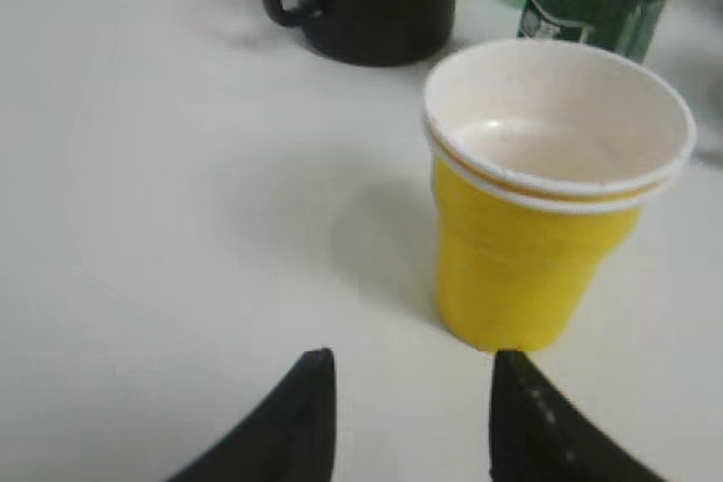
**Question:** what correction lines the end effector up with the yellow cup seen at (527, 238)? horizontal and vertical
Give it in inches. Round it. Answer in JSON. Count right and up as positive.
**Answer:** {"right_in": 1, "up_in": 1}

**Question:** How far into the scene is the yellow cup, counting from the camera? Give it in inches. Round it. Answer in JSON.
**Answer:** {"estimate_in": 6}

